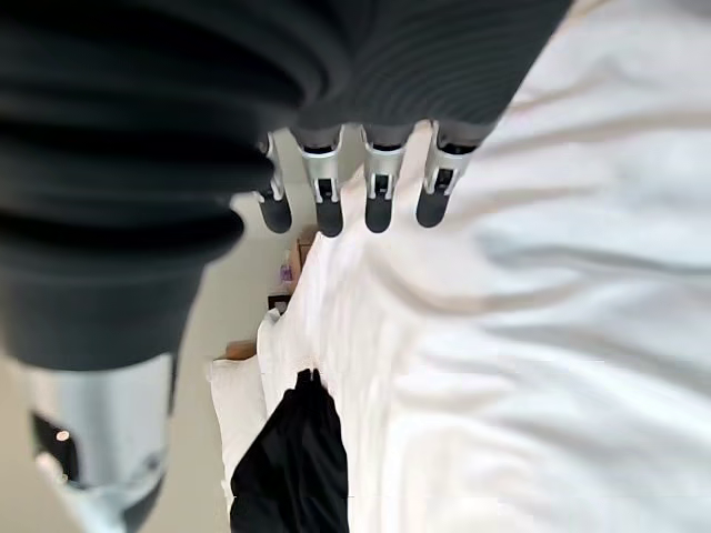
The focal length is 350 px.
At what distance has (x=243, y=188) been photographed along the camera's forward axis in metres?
0.063

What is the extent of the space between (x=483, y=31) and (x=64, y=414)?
0.340 feet

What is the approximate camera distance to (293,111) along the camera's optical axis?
0.066 meters

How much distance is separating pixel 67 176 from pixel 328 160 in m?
0.119

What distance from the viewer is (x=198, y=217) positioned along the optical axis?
57mm

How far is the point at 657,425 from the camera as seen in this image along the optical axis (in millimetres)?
158

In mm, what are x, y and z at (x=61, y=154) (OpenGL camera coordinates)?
(-36, 17, -46)

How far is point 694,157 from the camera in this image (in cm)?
15.2

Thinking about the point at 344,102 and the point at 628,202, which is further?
the point at 628,202

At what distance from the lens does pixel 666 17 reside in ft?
0.509

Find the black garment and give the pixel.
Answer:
[290,458]

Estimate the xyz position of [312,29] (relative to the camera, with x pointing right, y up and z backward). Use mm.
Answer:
(-4, 40, -55)

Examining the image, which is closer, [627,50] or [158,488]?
[158,488]

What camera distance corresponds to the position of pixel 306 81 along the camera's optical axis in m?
0.063

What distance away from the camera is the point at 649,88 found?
0.524 feet

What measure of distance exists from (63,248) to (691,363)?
0.224m

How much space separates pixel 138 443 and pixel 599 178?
0.677 ft

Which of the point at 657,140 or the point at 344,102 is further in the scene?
the point at 657,140
